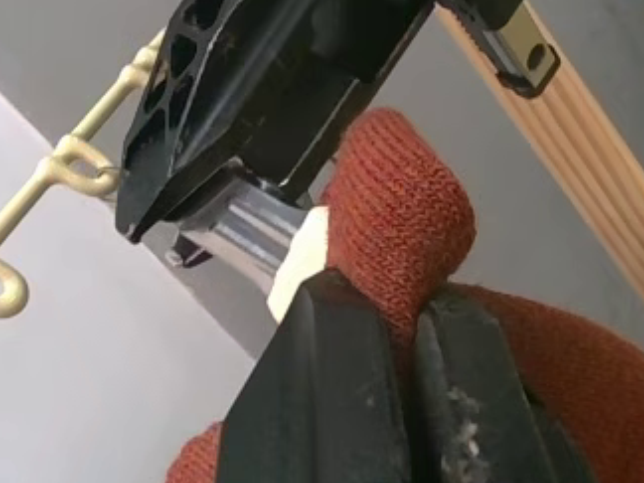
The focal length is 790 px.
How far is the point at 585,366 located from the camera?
0.334ft

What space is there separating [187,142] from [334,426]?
0.076 m

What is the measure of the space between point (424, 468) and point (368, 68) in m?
0.089

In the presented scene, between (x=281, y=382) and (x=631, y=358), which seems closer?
(x=281, y=382)

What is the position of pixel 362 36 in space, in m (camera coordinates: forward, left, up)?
(0.137, -0.007, 0.036)

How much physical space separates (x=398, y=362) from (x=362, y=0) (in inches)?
2.91

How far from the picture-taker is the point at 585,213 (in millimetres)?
553

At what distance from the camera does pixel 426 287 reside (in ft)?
0.285

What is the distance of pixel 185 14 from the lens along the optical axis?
0.463 feet

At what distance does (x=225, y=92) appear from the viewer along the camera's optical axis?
12.8cm

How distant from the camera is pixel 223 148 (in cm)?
13.1

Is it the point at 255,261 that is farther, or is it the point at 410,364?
the point at 255,261

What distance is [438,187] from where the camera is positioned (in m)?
0.089

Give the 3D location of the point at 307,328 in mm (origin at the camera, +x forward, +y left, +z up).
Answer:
(78, 2, -9)

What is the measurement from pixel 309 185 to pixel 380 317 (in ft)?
0.213

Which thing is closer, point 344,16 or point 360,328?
point 360,328

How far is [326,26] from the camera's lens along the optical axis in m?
0.130

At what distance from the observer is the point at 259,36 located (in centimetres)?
12.6

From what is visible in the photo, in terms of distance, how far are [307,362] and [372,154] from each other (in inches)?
1.15

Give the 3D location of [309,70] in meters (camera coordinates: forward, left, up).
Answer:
(0.132, 0.002, 0.029)

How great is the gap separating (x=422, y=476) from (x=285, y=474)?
0.013 metres
